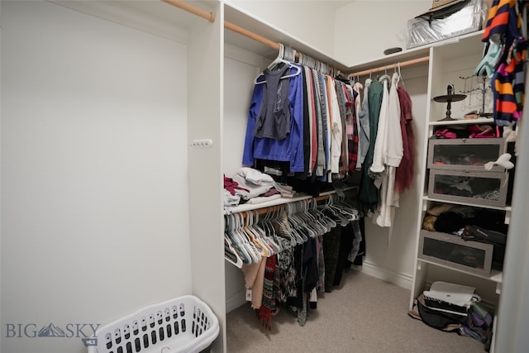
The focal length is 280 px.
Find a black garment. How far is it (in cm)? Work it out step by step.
Pixel: (331, 255)
Edges: (328, 292), (335, 226)
Apparent span = √((335 − 328)² + (292 − 226)²) = 66 px
True span ≈ 52.3 cm
Distance = focal length × true span / apparent span = 280 × 52.3 / 66 = 221.9 cm
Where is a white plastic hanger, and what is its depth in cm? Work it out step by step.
Pixel: (277, 63)
Edges: (254, 82), (290, 61)
Apparent span = √((290 − 254)² + (82 − 61)²) = 42 px
True span ≈ 26.2 cm
Distance = focal length × true span / apparent span = 280 × 26.2 / 42 = 174.7 cm
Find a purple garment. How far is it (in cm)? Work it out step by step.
Pixel: (273, 145)
Edges: (269, 159), (294, 67)
Apparent span = √((294 − 269)² + (159 − 67)²) = 95 px
True span ≈ 58.7 cm
Distance = focal length × true span / apparent span = 280 × 58.7 / 95 = 173.0 cm
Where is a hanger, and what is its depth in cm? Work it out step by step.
Pixel: (235, 239)
Edges: (226, 216), (247, 264)
Apparent span = √((247 − 226)² + (264 − 216)²) = 52 px
True span ≈ 29.8 cm
Distance = focal length × true span / apparent span = 280 × 29.8 / 52 = 160.5 cm
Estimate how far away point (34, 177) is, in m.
1.30
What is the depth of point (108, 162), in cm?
147.1
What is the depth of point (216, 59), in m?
1.44
